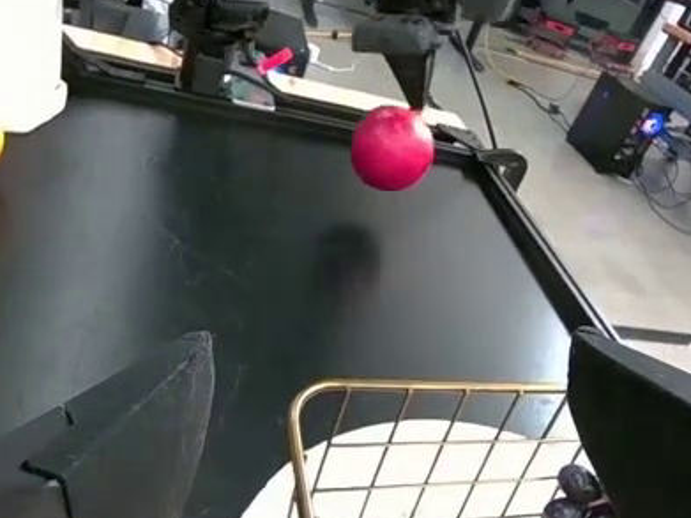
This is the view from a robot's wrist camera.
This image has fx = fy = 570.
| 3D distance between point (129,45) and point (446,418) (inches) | 23.2 |
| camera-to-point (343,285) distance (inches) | 19.1 |
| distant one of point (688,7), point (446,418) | point (688,7) |
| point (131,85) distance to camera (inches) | 24.5 |
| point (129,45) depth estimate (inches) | 27.9 |
